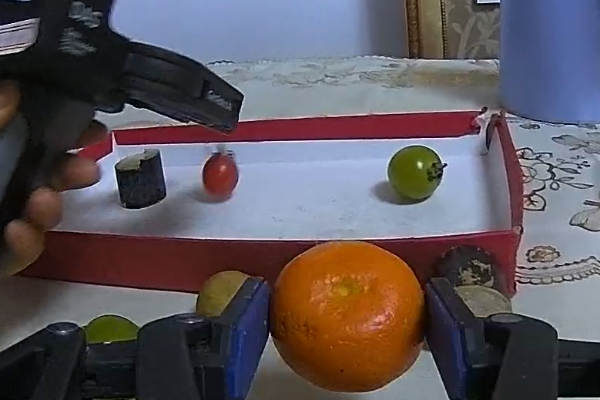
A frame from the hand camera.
<question>Drag the green tomato seen at (414, 169) horizontally toward the nearest side edge of the frame. Which of its sides is at the front, right or left?</question>
<answer>Right.</answer>
<question>If this photo were printed as a transparency, would the green tomato seen at (414, 169) appear on the left or right when viewed face-up?</question>
<answer>Right.</answer>
